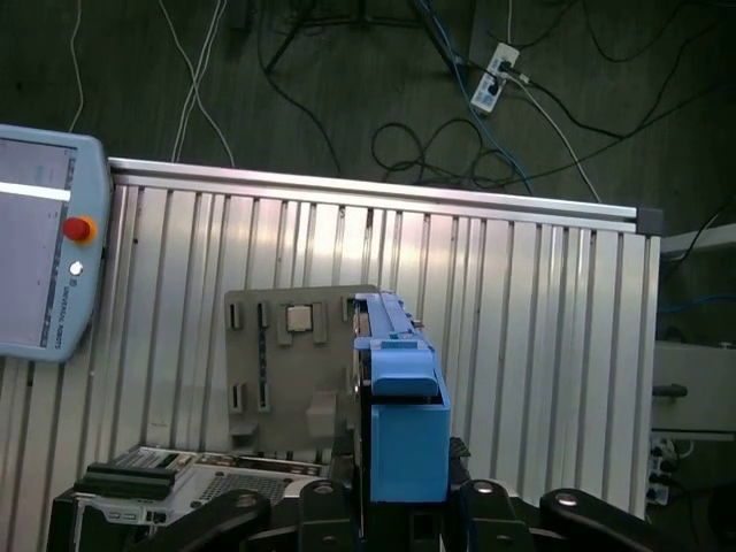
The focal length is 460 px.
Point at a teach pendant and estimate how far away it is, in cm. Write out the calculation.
Pixel: (40, 252)
Edges: (55, 132), (55, 361)
Span in pixels = 361 − 132 = 229 px
True span ≈ 29.7 cm
Depth = focal length × true span ÷ span in pixels = 460 × 29.7 ÷ 229 = 59.7 cm
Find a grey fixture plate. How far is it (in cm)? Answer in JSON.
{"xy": [288, 367], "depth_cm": 61.6}
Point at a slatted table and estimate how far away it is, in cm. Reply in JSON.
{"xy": [518, 299], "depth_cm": 64.0}
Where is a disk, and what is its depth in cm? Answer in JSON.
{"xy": [400, 398], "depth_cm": 11.8}
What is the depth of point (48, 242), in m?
0.586
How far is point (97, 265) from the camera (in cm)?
58.7
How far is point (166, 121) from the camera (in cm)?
148.5
